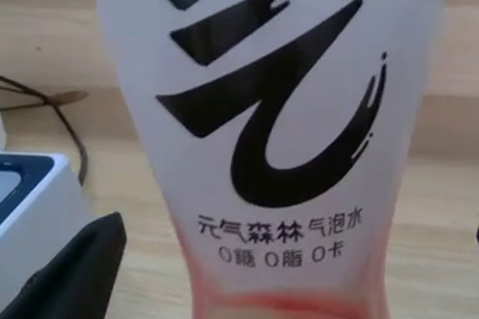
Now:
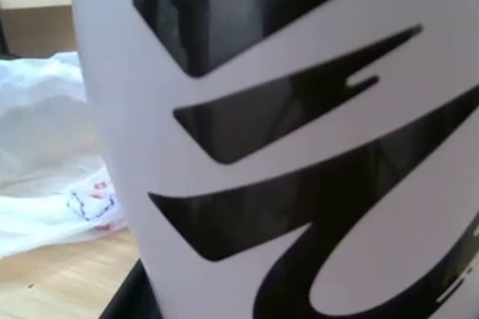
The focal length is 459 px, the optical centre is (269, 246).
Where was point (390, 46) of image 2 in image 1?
out of view
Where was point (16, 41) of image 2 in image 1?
out of view
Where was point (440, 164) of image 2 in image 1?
moved
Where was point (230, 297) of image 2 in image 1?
moved
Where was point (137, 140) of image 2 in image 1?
moved
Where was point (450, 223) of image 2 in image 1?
moved
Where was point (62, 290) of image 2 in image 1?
out of view
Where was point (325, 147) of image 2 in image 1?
moved
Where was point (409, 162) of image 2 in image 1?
on the gripper
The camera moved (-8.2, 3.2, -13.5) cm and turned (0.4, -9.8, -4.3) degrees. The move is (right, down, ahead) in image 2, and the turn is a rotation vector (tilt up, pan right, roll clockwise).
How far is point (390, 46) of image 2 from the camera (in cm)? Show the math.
Same point in image 1: out of view, so can't triangulate
Depth ≈ 4.6 cm
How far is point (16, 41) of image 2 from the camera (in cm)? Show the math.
Same point in image 1: out of view, so can't triangulate
Depth ≈ 83.0 cm
